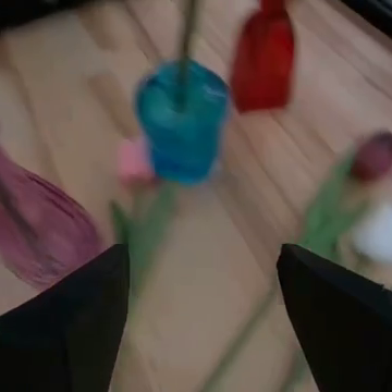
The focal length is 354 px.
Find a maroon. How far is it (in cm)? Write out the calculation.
Location: (376, 155)
Edge pixels: (365, 183), (385, 131)
Span in pixels = sqrt((385 - 365)^2 + (183 - 131)^2) = 56 px
True span ≈ 4.4 cm
Depth = focal length * true span / span in pixels = 354 * 4.4 / 56 = 27.8 cm
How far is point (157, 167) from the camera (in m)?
0.30
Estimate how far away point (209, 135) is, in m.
0.25
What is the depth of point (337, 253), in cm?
26.7
